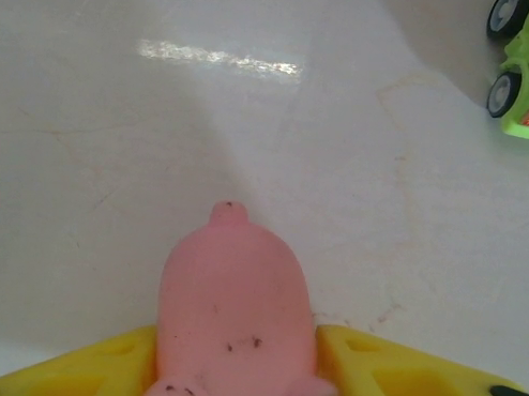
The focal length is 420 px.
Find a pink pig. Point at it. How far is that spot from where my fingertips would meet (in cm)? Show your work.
Where the fingertips would meet: pixel (240, 346), depth ≈ 9.4 cm
Pink pig: pixel (238, 385), depth ≈ 7.1 cm
Forward = object depth - fingertip depth = 7.1 - 9.4 = -2.3 cm
Right of the fingertips ≈ -0.1 cm
Down from the fingertips ≈ -0.2 cm
Total distance = √(forward² + right² + down²) = √((-2.3)² + (-0.1)² + (-0.2)²) = 2.3 cm
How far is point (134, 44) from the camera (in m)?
0.113
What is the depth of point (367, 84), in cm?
11.0
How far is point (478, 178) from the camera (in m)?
0.104
